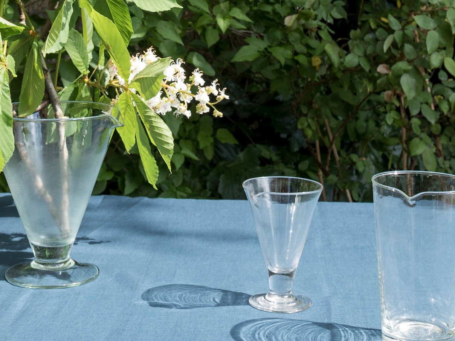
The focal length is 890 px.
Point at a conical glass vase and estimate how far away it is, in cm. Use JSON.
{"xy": [56, 188], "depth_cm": 114.0}
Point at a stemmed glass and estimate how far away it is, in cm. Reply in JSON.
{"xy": [281, 235], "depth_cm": 106.0}
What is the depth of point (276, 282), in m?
1.090
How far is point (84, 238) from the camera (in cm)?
131.5
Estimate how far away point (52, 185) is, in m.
1.138
